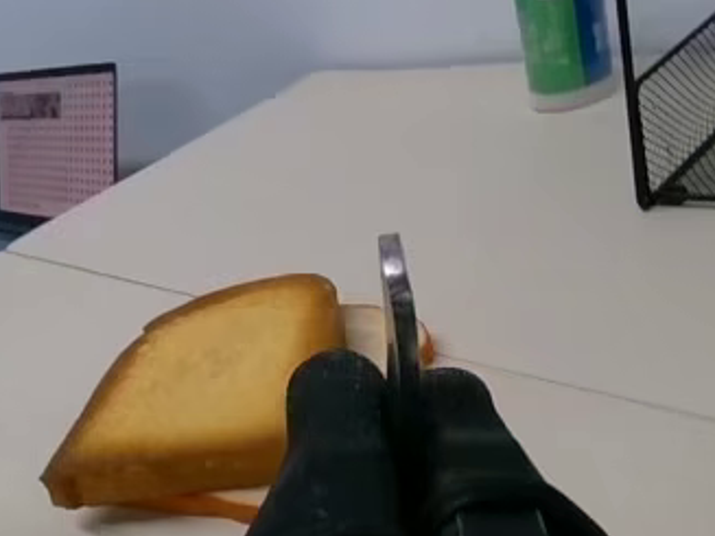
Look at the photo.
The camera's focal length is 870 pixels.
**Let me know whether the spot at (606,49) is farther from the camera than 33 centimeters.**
Yes

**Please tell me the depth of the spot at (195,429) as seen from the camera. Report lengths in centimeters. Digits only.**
31.8

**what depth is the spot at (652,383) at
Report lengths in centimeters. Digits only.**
32.6

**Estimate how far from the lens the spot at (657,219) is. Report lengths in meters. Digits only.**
0.435

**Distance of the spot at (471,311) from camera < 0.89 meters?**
Yes

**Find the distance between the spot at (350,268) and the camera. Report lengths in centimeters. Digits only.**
47.9

